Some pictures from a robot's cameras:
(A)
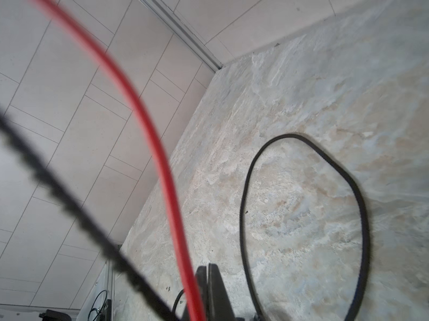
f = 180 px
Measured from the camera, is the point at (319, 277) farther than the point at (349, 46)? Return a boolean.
False
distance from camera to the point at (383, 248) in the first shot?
Approx. 5.5 inches
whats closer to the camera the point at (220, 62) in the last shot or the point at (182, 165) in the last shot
The point at (182, 165) in the last shot
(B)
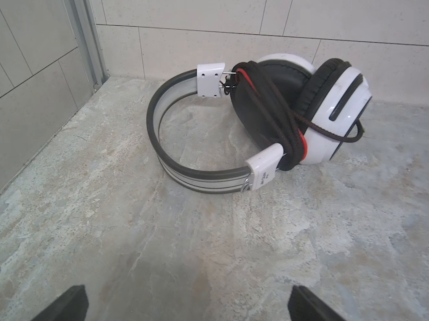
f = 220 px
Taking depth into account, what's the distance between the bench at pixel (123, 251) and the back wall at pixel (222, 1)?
Approx. 14.6 inches
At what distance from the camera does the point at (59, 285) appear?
Approx. 6.0 inches
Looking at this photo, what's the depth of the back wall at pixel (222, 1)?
Approx. 14.1 inches
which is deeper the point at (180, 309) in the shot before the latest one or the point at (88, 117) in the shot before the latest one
The point at (88, 117) in the shot before the latest one
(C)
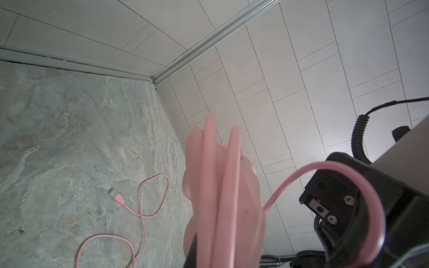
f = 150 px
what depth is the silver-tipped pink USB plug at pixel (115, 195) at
Approx. 14.4 inches
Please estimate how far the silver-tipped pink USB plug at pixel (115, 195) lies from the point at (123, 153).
Approx. 4.4 inches
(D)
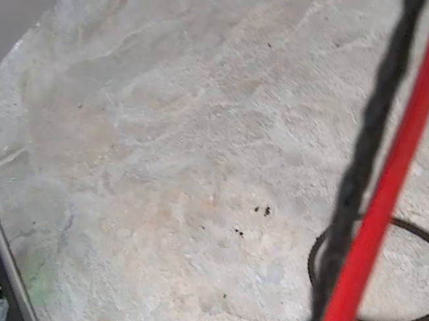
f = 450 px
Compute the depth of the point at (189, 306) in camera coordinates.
Approx. 13.1 inches
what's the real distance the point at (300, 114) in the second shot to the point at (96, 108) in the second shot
Approx. 11.4 inches
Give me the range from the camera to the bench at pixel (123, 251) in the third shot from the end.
Approx. 7.0 inches
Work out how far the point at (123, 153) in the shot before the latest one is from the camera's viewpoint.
Approx. 16.8 inches
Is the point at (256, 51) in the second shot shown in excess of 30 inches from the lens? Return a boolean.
False
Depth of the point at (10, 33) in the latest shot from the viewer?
Approx. 24.5 inches
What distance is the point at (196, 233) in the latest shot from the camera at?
Approx. 13.9 inches
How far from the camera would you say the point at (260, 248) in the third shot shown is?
Approx. 2.6 inches
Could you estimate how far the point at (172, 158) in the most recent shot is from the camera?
Approx. 15.5 inches
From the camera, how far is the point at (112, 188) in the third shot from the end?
Approx. 8.7 inches
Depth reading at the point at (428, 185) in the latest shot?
Approx. 11.1 inches
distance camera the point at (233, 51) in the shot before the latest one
Approx. 23.8 inches
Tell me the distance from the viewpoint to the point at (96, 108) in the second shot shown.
Approx. 12.8 inches
